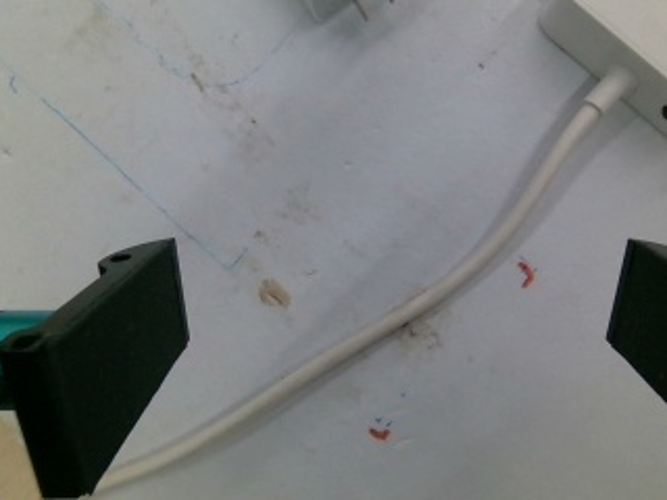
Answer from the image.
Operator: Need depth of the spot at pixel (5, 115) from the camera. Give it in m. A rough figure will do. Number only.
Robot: 0.23
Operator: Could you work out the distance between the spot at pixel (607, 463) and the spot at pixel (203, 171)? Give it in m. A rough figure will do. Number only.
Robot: 0.22
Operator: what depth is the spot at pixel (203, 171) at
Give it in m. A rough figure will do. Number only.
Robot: 0.21
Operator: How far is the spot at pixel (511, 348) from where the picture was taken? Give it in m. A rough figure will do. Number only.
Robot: 0.19
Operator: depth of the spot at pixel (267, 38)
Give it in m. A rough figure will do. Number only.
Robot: 0.21
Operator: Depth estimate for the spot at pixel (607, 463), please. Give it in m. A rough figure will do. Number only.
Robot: 0.19
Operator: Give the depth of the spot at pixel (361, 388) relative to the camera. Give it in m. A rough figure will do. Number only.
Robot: 0.20
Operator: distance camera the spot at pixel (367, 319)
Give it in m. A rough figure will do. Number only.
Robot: 0.20
